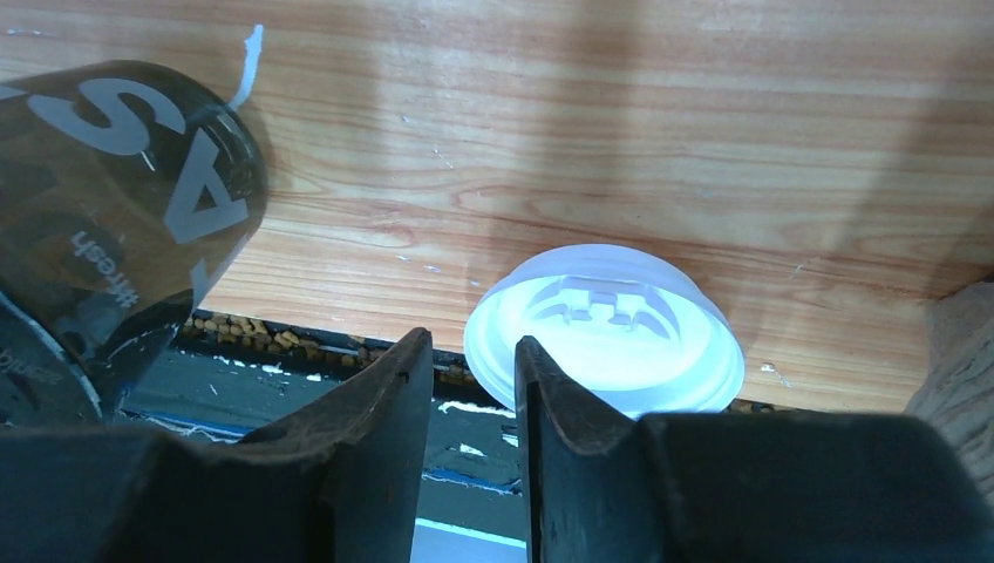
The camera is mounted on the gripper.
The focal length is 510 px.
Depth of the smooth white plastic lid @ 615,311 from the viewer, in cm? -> 16.5
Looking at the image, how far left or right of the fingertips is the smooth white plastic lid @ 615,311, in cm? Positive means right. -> 4.6
